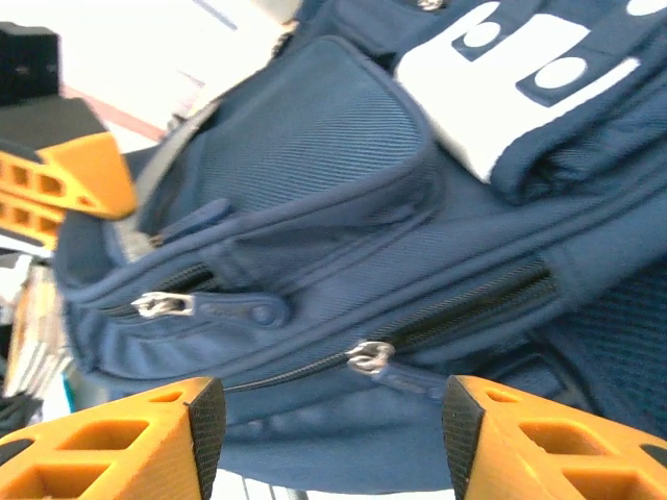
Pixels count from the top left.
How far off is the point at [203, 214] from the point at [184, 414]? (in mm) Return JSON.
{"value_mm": 97}
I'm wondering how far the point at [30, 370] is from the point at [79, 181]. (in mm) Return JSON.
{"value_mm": 740}
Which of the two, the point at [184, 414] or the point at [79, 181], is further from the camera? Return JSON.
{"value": "point at [79, 181]"}
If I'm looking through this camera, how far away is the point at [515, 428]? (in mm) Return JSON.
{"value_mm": 68}
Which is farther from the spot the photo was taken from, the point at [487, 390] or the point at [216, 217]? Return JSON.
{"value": "point at [216, 217]"}
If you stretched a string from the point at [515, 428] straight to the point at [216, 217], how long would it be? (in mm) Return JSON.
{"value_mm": 119}
